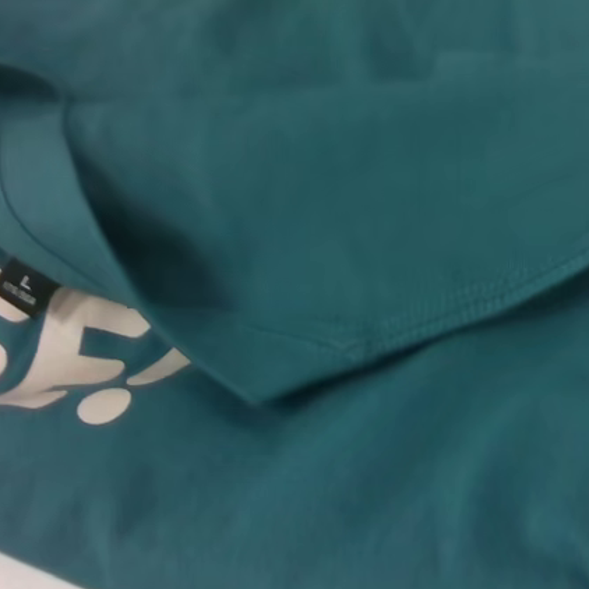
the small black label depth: 271 millimeters
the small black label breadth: 13 millimeters
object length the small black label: 18 millimeters
